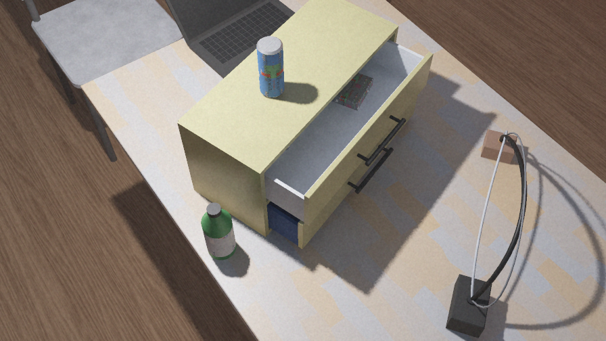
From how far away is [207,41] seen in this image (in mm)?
1803

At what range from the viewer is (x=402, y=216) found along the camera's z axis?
148.4cm

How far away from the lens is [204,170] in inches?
55.32

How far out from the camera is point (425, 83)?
152.8 cm

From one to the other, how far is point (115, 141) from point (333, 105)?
138.4 cm

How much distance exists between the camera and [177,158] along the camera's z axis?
5.185 feet

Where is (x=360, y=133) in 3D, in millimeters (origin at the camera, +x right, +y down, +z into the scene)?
(119, -77, 1322)

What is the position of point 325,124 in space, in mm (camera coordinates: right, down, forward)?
(53, -108, 1470)

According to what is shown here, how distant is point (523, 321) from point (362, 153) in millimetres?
489

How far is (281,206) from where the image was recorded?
1.336 meters

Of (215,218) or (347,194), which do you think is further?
(347,194)

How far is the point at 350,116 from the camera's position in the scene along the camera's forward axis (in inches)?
58.43

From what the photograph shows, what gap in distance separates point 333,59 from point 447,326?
62.9cm

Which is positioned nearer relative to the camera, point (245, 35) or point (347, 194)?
point (347, 194)

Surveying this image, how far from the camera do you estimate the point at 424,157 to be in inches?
62.32

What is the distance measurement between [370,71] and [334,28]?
15.3 centimetres

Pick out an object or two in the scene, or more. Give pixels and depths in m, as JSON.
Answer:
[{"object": "box", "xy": [354, 91], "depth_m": 1.493}, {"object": "bottle", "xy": [218, 232], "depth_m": 1.322}, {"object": "can", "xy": [270, 66], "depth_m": 1.279}, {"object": "laptop", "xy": [226, 28], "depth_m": 1.835}]

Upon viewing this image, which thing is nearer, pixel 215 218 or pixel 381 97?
pixel 215 218
